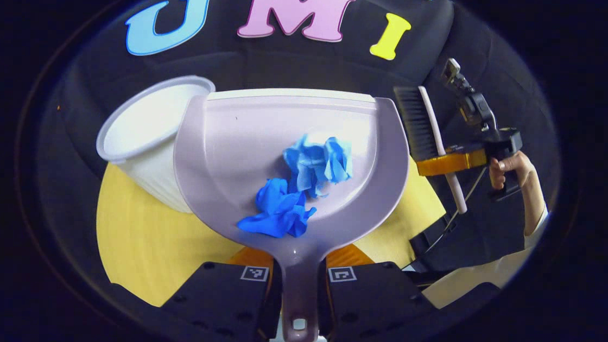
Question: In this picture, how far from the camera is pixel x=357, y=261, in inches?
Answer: About 3.4 in

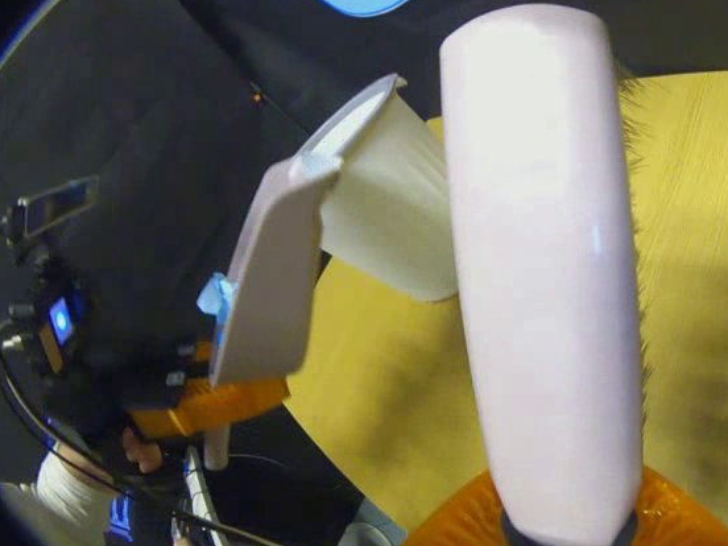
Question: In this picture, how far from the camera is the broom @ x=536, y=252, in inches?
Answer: About 2.9 in

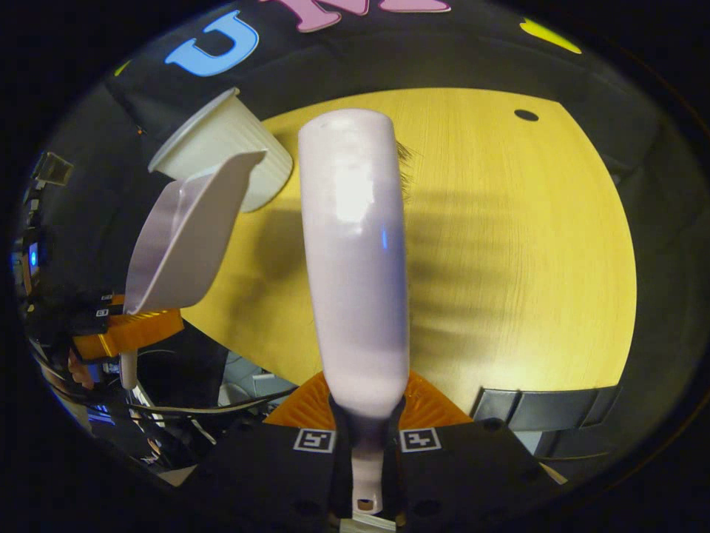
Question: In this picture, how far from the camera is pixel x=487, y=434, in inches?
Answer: About 2.2 in

